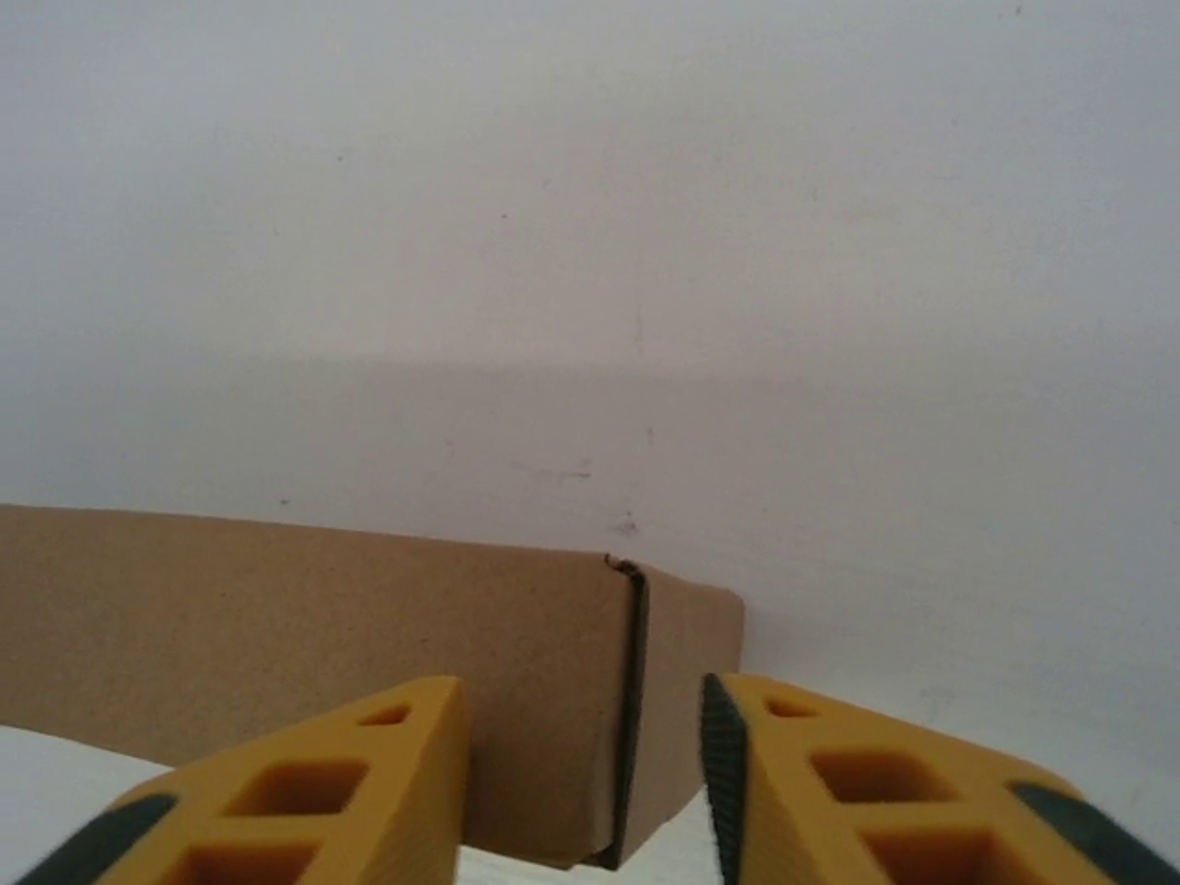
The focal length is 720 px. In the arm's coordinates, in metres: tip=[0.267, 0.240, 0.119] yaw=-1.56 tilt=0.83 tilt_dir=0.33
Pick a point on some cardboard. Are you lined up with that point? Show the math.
Cardboard: at (166, 637)
Going straight down, the gripper lands at: (601, 715)
Error right in the image: about -0.074 m
Error up in the image: about 0.011 m
Image right, in the arm's axes = (cos(yaw), sin(yaw)) = (cos(-1.56), sin(-1.56)) = (0.011, -1.000)
Image up, in the arm's axes = (-sin(yaw), cos(yaw)) = (1.000, 0.011)
Move = error right * image right + error up * image up = -0.074 * (0.011, -1.000) + 0.011 * (1.000, 0.011) = (0.010, 0.074) m
Target = tip + move = (0.267, 0.240) + (0.010, 0.074) = (0.277, 0.314) m
Length of the move = sqrt(0.010^2 + 0.074^2) = 0.075 m
Lined up (within 0.02 m)? 0.075 >= 0.02, so no
